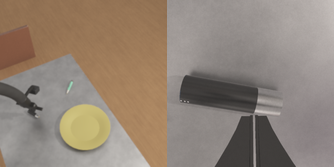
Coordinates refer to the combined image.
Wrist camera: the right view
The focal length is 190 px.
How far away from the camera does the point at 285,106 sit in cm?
14.3

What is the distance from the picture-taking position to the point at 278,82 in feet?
0.449

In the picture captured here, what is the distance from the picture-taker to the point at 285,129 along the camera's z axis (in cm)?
14.9

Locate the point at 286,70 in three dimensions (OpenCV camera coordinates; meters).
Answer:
(0.026, -0.009, 0.134)

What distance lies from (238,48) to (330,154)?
0.118 metres

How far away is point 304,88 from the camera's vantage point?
0.140m

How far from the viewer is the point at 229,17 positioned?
0.398ft

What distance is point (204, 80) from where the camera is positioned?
0.120 m

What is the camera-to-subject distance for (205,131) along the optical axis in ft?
0.473

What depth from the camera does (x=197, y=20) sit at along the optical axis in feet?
0.395

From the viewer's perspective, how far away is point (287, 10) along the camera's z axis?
0.122m

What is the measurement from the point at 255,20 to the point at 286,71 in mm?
41

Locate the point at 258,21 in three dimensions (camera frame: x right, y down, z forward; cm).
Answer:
(0.5, -4.0, 12.3)

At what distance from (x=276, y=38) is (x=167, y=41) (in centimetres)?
7.1

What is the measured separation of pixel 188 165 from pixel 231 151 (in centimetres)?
9.7

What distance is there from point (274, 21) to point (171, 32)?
6.7 cm

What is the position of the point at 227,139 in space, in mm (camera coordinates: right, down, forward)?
(-18, 44, 148)
